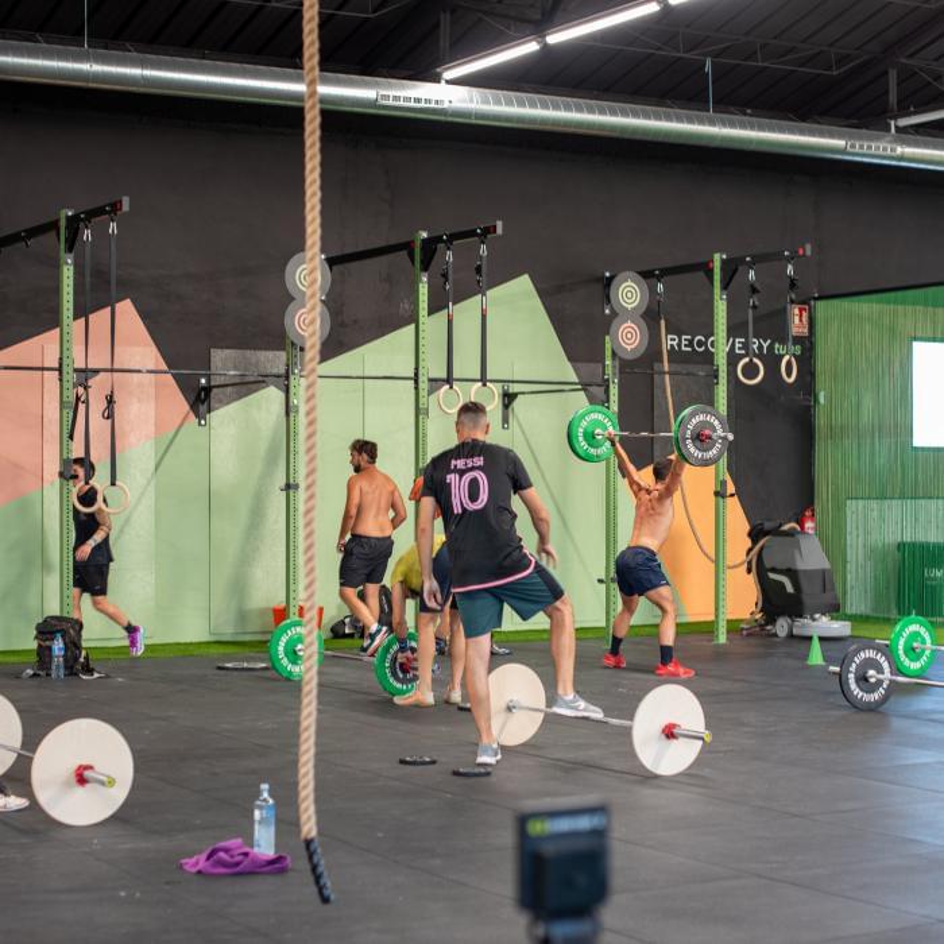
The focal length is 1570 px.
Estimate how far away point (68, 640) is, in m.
8.41
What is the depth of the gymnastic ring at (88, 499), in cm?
851.6
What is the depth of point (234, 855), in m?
4.00
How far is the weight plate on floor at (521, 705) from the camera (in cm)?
578.5
